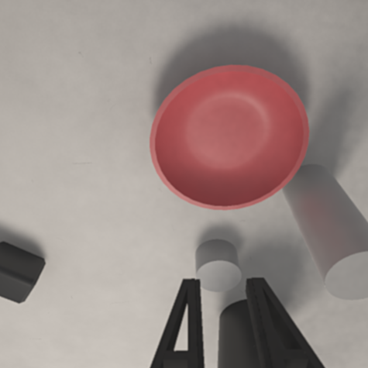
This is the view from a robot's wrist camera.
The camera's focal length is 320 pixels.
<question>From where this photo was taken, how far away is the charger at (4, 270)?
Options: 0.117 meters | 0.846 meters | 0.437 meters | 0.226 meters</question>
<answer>0.226 meters</answer>
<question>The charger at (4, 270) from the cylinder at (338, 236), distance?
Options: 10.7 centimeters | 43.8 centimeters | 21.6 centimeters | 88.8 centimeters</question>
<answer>21.6 centimeters</answer>
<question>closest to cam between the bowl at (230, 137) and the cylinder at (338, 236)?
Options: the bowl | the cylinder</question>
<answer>the cylinder</answer>
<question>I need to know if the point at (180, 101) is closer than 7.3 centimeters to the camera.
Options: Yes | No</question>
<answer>No</answer>
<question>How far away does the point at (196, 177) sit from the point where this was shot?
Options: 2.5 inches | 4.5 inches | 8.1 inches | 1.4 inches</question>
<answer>8.1 inches</answer>
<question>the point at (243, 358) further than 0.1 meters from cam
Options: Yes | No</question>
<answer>Yes</answer>
